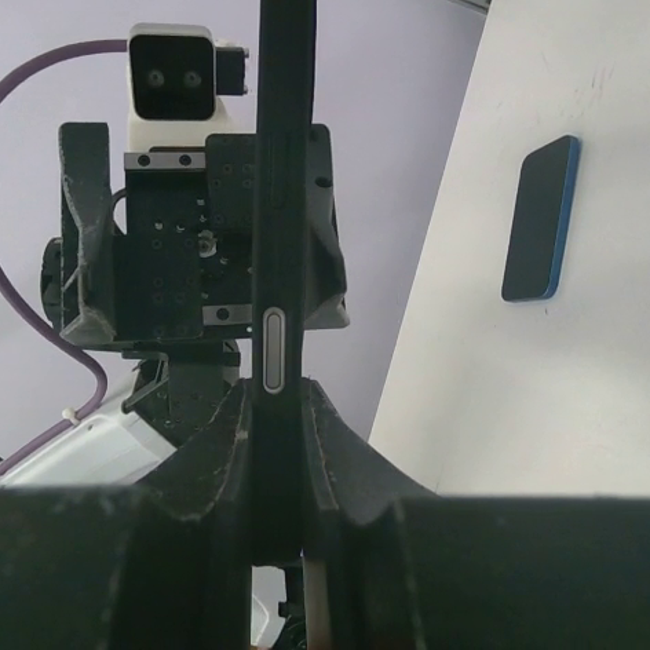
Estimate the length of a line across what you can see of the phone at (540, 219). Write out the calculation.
Physical size ~ 14.5 cm
Edge pixels: (528, 298), (553, 141)
Size in pixels = sqrt((553 - 528)**2 + (298 - 141)**2) = 159 px
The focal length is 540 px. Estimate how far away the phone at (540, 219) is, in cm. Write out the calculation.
Distance = focal length * physical size / size in pixels = 540 * 14.5 / 159 = 49.2 cm
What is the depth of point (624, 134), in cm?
41.1
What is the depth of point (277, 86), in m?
0.119
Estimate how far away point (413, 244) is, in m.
0.815
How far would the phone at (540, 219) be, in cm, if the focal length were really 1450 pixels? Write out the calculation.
Distance = focal length * physical size / size in pixels = 1450 * 14.5 / 159 = 132.2 cm
